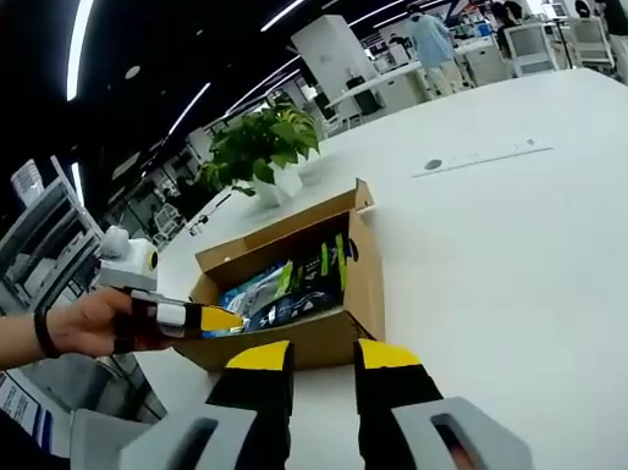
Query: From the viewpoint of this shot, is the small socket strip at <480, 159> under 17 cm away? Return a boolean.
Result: False
